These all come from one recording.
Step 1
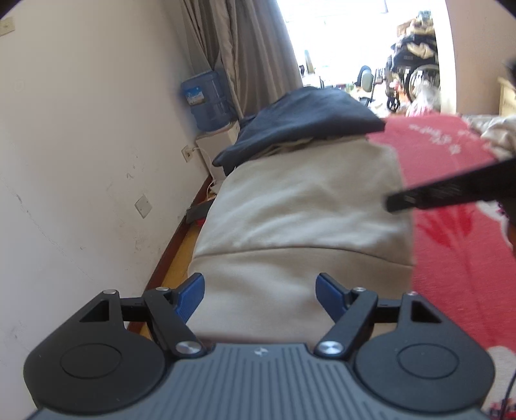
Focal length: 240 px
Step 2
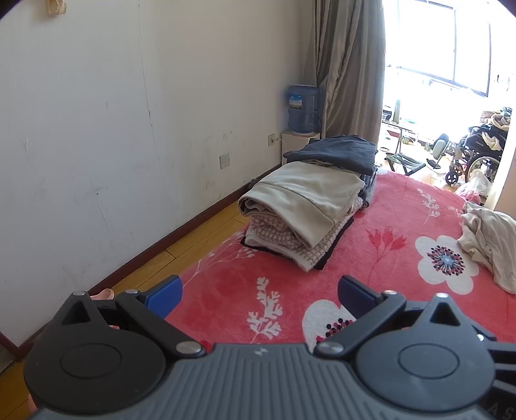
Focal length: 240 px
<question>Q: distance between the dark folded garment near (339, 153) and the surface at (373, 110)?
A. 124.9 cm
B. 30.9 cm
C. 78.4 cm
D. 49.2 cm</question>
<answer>A</answer>
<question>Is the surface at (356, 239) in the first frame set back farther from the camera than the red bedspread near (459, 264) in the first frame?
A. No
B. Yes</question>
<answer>A</answer>
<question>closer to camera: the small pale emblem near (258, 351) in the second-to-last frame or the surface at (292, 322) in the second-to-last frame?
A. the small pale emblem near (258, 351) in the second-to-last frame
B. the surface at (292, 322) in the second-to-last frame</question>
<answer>A</answer>
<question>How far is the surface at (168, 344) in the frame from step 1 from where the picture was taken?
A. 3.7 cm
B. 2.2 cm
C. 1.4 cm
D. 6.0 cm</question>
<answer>D</answer>
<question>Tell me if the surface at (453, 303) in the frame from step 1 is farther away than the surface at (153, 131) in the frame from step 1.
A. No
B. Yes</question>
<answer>A</answer>
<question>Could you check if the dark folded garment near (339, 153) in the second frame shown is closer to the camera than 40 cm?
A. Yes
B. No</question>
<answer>B</answer>
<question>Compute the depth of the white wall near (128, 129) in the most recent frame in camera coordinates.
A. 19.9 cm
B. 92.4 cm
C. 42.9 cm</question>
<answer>B</answer>
